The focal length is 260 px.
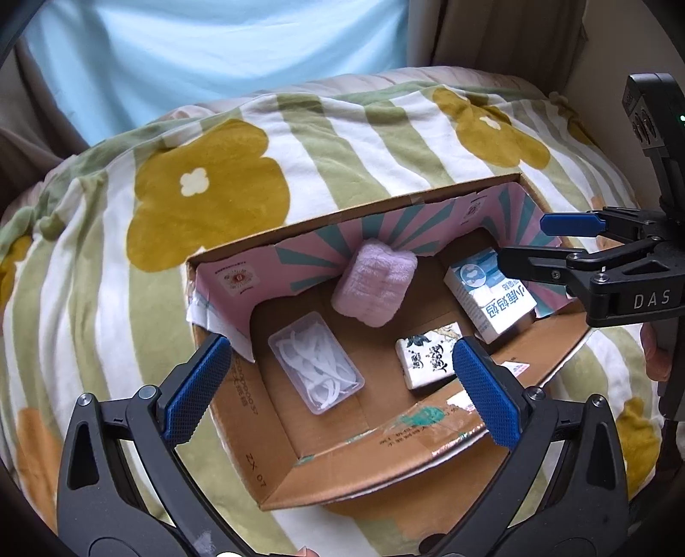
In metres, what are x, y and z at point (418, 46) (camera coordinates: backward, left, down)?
(-0.552, -0.218, -0.636)

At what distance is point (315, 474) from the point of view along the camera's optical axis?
0.148 m

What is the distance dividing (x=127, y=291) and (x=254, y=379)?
0.685 feet

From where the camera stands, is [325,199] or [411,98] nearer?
[325,199]

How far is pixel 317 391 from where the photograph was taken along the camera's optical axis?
22.0 cm

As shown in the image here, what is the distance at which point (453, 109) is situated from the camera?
0.452 meters

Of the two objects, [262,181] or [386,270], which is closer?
[386,270]

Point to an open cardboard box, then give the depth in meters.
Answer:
[240,274], 0.193 meters

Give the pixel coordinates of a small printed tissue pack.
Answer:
(428, 356)

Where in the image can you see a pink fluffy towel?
(375, 285)

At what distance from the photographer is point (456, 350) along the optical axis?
0.354 ft

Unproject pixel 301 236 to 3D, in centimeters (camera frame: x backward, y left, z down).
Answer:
(-18.5, 3.0, -2.0)

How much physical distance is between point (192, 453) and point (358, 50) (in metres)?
1.000

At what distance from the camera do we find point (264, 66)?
57.3cm

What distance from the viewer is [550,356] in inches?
6.18

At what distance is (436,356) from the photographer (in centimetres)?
22.8

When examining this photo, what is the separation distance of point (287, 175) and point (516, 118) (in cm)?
60.5

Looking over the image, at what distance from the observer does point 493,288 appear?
23.5 centimetres

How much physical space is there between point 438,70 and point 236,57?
571 millimetres
